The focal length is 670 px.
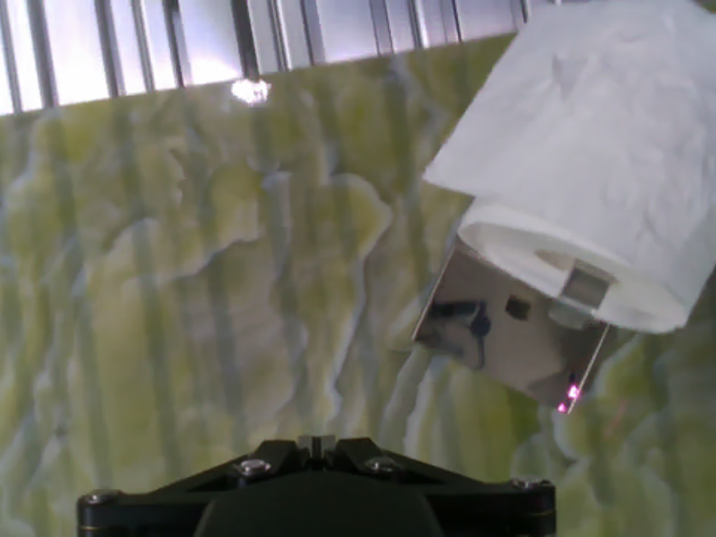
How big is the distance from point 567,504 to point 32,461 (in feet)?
1.008

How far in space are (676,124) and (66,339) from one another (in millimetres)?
333

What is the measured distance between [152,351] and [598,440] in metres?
0.260

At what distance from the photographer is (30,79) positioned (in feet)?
1.291

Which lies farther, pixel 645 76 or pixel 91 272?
pixel 91 272

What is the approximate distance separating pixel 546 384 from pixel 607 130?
16.2cm

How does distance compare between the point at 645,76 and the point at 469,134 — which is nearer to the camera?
the point at 645,76

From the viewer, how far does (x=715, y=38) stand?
0.918ft

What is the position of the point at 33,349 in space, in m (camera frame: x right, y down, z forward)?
(-0.189, 0.047, 0.388)

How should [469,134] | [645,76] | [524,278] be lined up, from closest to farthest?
[645,76] → [469,134] → [524,278]

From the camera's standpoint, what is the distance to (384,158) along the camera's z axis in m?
0.393

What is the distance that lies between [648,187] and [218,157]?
0.232 meters

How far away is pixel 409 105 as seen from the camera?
15.51 inches

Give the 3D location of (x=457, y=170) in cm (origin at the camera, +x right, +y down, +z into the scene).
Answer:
(4.8, -4.7, 32.6)

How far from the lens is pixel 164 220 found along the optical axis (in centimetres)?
39.1

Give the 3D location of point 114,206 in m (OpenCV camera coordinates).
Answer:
(-0.143, -0.036, 0.391)

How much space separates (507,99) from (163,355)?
9.26 inches

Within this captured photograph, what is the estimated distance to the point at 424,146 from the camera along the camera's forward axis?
1.291ft

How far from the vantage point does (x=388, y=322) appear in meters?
0.390

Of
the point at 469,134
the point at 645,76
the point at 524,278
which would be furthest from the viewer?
the point at 524,278

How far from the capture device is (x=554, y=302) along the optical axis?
1.275 feet

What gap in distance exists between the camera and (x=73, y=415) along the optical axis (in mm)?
387

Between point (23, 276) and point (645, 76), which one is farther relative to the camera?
point (23, 276)
